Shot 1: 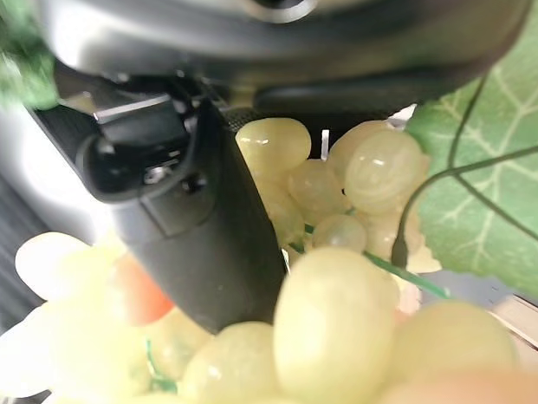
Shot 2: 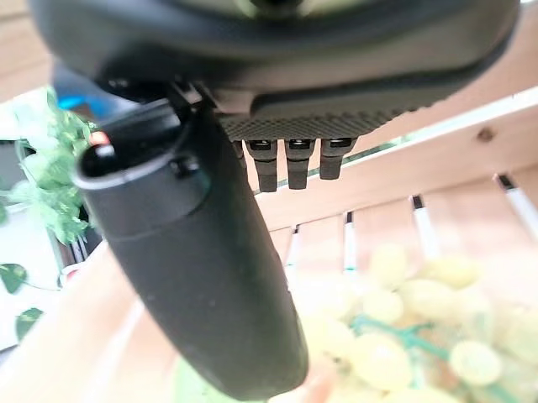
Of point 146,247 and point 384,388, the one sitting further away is point 384,388.
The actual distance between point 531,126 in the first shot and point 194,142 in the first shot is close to 3.7 in.
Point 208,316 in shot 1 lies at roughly 2.9 in from the camera.
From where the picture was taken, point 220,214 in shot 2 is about 3.0 in away.
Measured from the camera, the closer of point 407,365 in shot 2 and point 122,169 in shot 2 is point 122,169 in shot 2.
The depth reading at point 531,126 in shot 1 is 3.0 in.
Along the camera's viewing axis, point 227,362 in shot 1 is 2.6 in out.
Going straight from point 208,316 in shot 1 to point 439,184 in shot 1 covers 3.6 in.
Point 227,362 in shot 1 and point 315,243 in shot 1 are 2.0 in apart.
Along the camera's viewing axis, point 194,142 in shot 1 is 2.2 in out.
